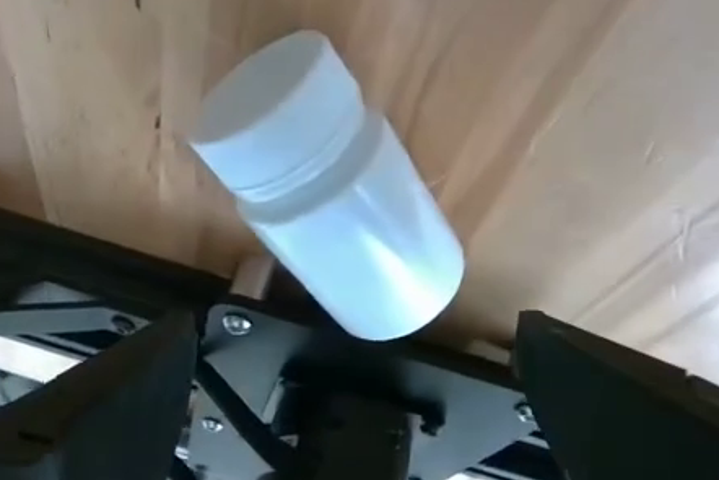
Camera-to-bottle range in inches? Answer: 4.1in
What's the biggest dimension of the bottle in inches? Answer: 3.0in
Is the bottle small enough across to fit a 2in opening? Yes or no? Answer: Yes
